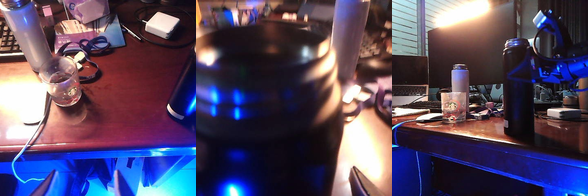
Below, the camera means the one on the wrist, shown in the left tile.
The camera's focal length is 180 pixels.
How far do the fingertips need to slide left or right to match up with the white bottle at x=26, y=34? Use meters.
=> From here, 0.164 meters to the left.
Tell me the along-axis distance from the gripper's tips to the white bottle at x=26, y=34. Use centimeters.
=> Estimated 35.8 centimeters.
